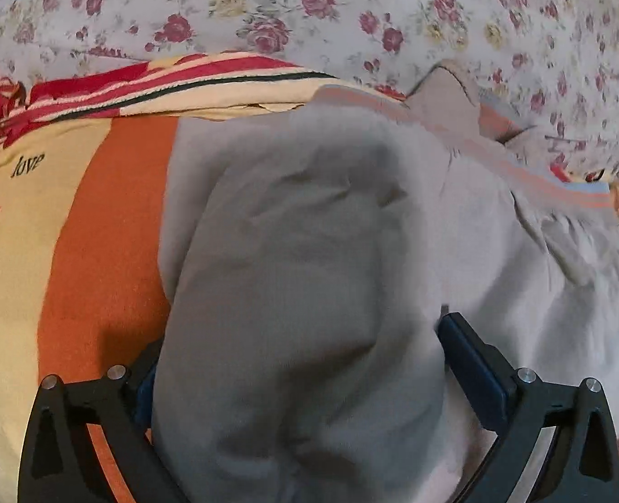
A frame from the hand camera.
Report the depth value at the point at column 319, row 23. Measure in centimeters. About 16.4 cm.
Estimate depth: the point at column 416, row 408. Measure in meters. Close to 0.073 m.
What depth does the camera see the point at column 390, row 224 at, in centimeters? Estimated at 10.2 cm.
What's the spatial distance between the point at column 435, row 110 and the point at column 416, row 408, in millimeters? roughly 196 mm
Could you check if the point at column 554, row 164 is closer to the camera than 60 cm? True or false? True.
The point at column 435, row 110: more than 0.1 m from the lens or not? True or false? True.
